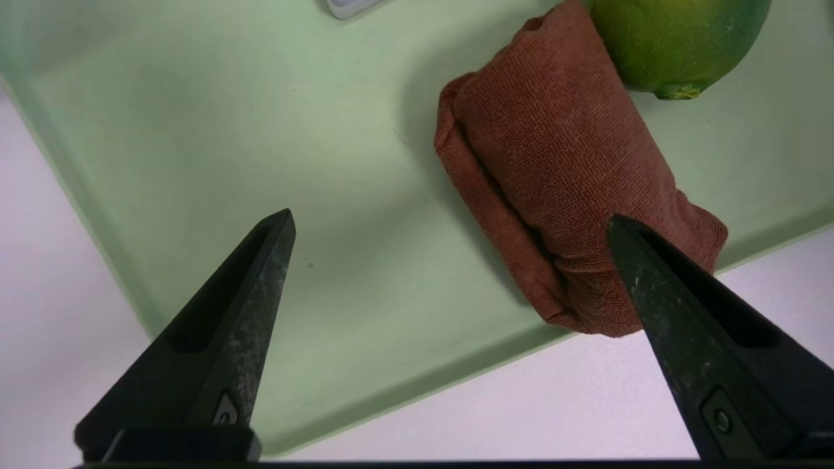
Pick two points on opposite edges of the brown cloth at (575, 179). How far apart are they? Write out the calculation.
Actual span ≈ 7.6 cm
Endpoints: (488, 236), (649, 133)
Span in pixels = √((649 - 488)² + (236 - 133)²) = 191 px
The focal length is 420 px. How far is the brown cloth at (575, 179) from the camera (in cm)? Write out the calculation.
Depth = focal length · actual span / span in pixels = 420 · 7.6 / 191 = 16.7 cm
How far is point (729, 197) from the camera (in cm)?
21.5
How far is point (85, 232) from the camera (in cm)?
21.9
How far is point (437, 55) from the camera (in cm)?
20.5
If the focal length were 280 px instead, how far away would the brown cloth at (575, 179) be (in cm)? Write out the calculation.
Depth = focal length · actual span / span in pixels = 280 · 7.6 / 191 = 11.1 cm
